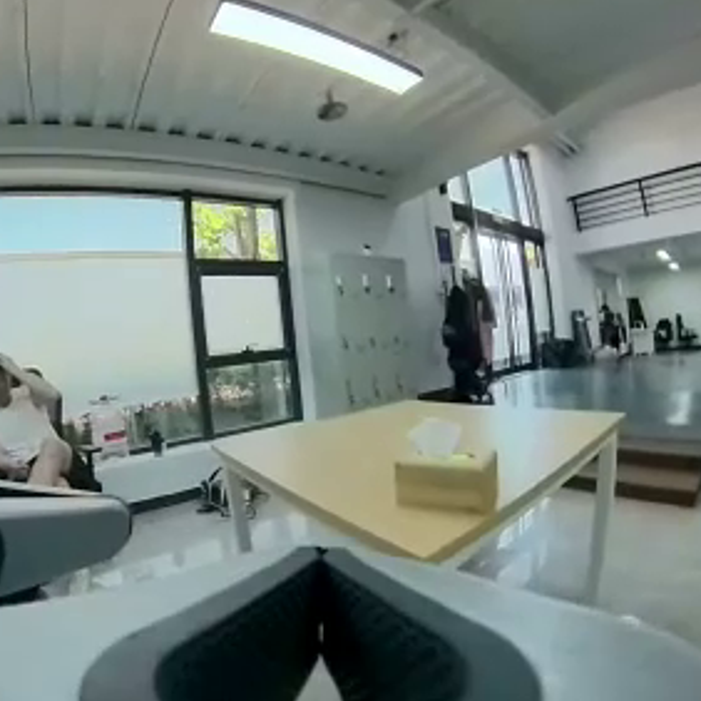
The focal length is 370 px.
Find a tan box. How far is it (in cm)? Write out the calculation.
Position in the image: (461, 483)
Edge pixels: (396, 482), (495, 482)
Apparent size = 495 − 396 = 99 px
Real size ≈ 16.3 cm
Distance = focal length × real size ÷ apparent size = 370 × 16.3 ÷ 99 = 60.9 cm
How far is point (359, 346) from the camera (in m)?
3.035
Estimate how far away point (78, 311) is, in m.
2.478
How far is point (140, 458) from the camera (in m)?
2.534
